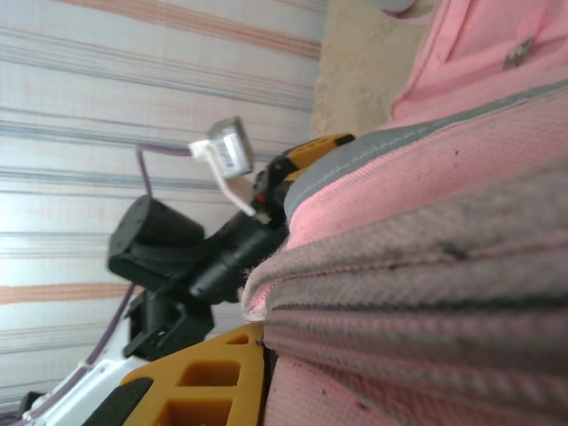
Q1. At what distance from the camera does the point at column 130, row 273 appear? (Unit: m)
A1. 0.260 m

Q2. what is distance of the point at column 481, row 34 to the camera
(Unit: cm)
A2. 27.6 cm

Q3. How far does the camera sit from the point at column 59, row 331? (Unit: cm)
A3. 68.0 cm

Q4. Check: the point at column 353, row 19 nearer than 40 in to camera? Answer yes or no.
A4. yes

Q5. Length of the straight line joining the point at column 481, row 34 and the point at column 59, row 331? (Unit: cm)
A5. 82.1 cm

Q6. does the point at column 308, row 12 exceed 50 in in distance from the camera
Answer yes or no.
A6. no

